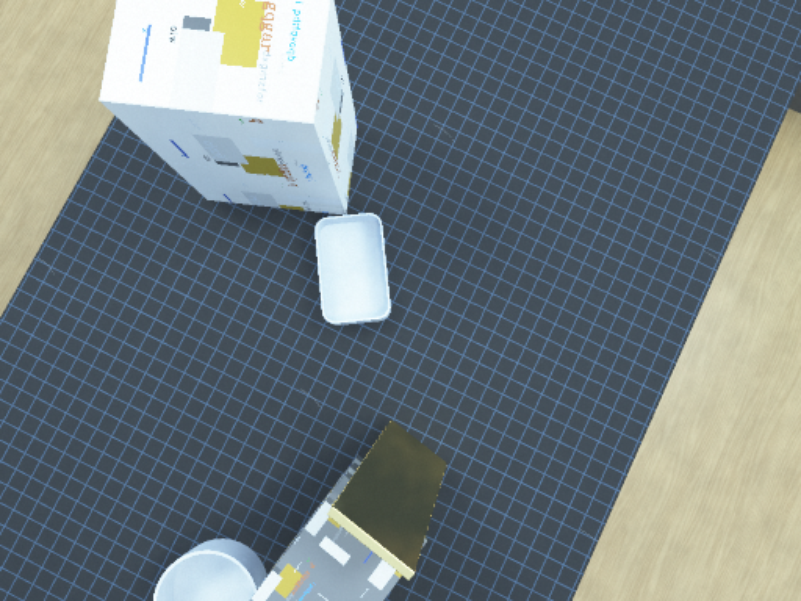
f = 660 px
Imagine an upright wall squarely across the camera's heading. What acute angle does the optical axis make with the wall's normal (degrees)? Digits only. 83
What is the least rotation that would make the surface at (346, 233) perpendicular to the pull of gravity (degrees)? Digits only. 0
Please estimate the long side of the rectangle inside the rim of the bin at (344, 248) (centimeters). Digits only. 9
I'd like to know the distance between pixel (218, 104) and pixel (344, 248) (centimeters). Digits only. 22
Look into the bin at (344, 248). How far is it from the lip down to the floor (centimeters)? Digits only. 2
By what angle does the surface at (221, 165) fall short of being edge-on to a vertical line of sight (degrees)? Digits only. 0
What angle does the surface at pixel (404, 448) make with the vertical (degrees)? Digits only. 16
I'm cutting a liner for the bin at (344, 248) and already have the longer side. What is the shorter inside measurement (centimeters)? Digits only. 6
